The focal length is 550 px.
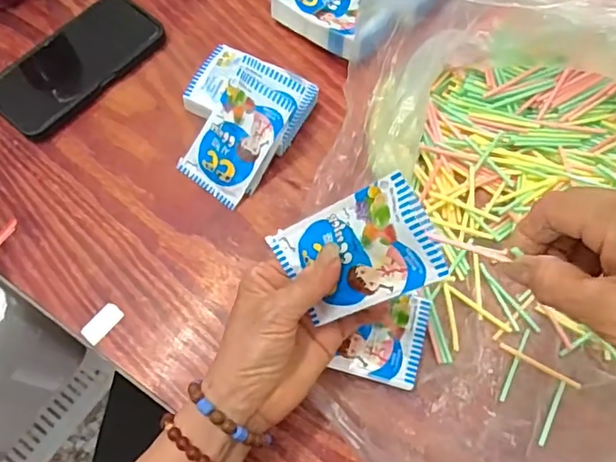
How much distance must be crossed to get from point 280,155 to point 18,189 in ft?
0.759

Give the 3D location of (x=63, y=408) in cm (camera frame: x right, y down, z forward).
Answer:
(-43.9, 31.8, 98.1)

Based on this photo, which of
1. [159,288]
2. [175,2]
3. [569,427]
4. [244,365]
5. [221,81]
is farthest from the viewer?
[175,2]

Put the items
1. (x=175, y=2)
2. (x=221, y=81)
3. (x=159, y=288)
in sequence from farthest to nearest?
(x=175, y=2) > (x=221, y=81) > (x=159, y=288)

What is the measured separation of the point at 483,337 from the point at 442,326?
3.2 cm

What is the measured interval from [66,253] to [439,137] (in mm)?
338

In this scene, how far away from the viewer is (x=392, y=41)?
476 millimetres

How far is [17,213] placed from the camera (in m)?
0.470

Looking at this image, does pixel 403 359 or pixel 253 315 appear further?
pixel 403 359

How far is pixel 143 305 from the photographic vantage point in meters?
0.441

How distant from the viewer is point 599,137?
48.1 cm

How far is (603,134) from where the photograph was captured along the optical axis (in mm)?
480

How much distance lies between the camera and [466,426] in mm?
411

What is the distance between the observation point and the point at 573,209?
0.790 feet

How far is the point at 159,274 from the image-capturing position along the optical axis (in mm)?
450

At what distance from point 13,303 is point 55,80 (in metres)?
0.368

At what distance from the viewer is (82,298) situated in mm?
443

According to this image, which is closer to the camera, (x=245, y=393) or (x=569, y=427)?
(x=245, y=393)

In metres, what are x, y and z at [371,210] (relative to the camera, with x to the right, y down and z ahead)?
(0.036, -0.012, 0.312)

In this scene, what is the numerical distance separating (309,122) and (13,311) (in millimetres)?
302

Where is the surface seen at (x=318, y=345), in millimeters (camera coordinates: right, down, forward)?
(7, 76, 366)

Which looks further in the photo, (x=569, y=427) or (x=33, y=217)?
(x=33, y=217)

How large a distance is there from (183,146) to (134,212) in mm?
75
